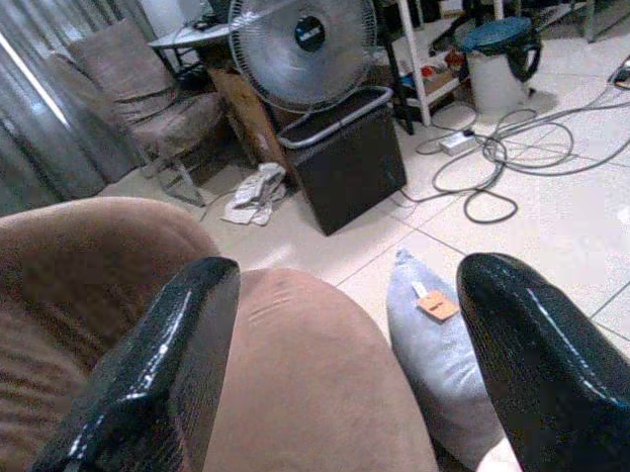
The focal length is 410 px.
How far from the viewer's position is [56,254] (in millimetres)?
662

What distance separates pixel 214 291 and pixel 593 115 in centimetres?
171.4

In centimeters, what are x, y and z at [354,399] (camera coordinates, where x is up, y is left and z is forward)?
(-20.5, -4.9, 51.5)

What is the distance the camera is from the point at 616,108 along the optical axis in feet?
4.595

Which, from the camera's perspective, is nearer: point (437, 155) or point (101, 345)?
point (101, 345)

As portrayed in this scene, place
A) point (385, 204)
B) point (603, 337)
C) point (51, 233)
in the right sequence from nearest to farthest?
point (603, 337)
point (51, 233)
point (385, 204)

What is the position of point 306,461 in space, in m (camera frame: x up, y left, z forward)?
(-0.253, 0.009, 0.464)

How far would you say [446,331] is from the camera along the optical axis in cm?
56.5

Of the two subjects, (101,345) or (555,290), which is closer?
(555,290)

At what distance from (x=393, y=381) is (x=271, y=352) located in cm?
18.1

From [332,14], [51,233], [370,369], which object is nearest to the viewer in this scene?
[370,369]

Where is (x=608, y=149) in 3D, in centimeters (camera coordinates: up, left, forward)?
(26.7, -90.2, 126.7)

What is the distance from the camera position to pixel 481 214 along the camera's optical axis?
1.249m

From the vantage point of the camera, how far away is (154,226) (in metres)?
0.720

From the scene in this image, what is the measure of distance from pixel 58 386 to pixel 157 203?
1.094ft

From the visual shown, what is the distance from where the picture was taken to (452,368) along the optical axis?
20.93 inches

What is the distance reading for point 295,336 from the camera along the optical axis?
62.1 centimetres

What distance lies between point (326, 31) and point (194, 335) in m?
1.327

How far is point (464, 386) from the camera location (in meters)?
0.510

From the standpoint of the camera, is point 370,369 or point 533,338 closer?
point 533,338

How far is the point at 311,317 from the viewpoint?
25.48 inches

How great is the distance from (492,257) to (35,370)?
73.3cm
